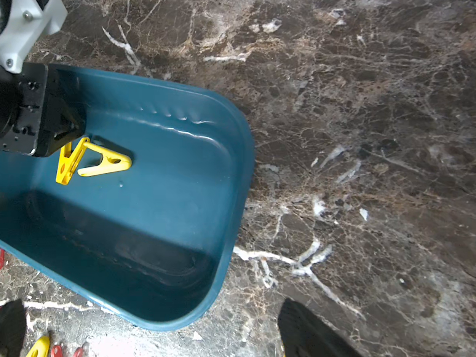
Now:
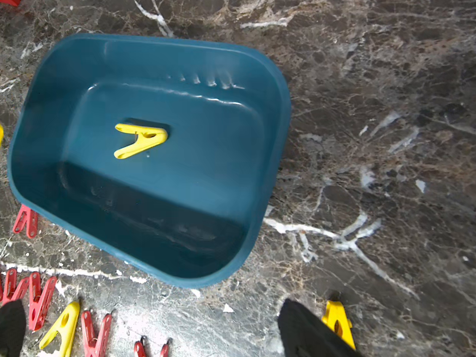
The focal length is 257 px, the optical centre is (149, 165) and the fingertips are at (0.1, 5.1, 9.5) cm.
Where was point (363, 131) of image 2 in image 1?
[314, 163]
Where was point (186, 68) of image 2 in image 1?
[157, 103]
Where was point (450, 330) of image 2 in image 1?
[392, 347]
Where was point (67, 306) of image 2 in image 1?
[36, 341]
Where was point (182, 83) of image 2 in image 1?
[154, 115]
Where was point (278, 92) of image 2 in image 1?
[242, 134]
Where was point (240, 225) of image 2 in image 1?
[211, 257]
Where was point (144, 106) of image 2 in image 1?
[114, 132]
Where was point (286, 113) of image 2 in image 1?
[250, 150]
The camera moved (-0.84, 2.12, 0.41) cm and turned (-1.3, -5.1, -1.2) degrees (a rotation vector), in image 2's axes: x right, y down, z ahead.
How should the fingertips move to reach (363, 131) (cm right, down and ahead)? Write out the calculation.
Same point in image 1: (314, 163)
Lens distortion: small, but non-square pixels can throw off triangulation
Depth by eye ≈ 20.1 cm
Right of the camera ≈ 16.8 cm
Down from the camera ≈ -2.5 cm
From the fingertips = (right, down, depth) - fingertips = (16.8, -2.5, 20.1) - (0.1, 5.1, 9.5) = (16.7, -7.6, 10.6) cm
Would closing now pinch that exact spot? no
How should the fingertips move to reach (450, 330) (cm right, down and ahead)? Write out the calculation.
Same point in image 1: (392, 347)
Lens distortion: small, but non-square pixels can throw off triangulation
Depth by eye ≈ 16.3 cm
Right of the camera ≈ 19.2 cm
Down from the camera ≈ 9.8 cm
From the fingertips = (right, down, depth) - fingertips = (19.2, 9.8, 16.3) - (0.1, 5.1, 9.5) = (19.1, 4.7, 6.8) cm
Would closing now pinch that exact spot? no
